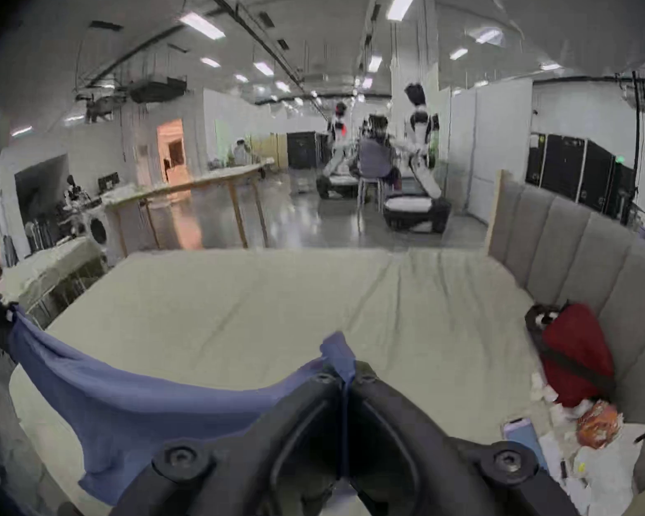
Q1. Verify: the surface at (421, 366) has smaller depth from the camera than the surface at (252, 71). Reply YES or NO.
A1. YES

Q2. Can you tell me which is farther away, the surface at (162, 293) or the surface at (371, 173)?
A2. surface at (371, 173)

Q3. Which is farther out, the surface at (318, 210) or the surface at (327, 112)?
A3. surface at (327, 112)

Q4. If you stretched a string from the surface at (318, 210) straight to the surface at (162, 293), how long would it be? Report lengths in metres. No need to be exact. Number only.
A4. 2.7

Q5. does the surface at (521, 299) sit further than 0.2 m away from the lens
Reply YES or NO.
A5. YES

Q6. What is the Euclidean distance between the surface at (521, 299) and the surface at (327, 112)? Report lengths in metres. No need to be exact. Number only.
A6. 8.0

